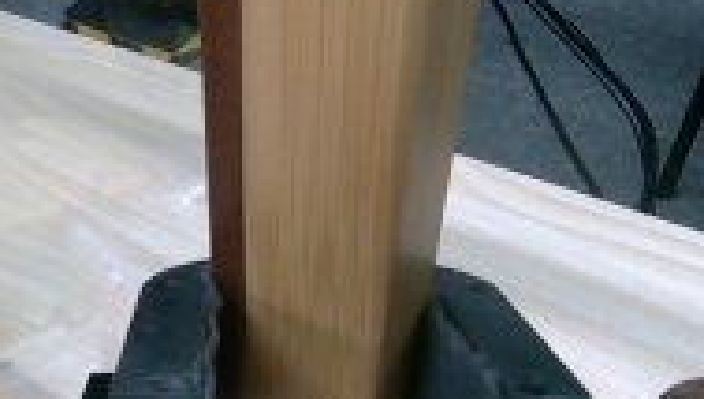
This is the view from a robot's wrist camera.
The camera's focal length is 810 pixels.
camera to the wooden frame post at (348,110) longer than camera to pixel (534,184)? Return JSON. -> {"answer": false}
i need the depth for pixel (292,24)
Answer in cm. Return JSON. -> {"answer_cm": 7.1}
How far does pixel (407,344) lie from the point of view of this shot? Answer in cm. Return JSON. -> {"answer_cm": 9.0}
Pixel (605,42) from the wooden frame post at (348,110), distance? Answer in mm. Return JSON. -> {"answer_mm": 1484}
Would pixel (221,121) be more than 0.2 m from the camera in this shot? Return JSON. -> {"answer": false}
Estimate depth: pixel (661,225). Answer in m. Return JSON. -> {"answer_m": 0.339}
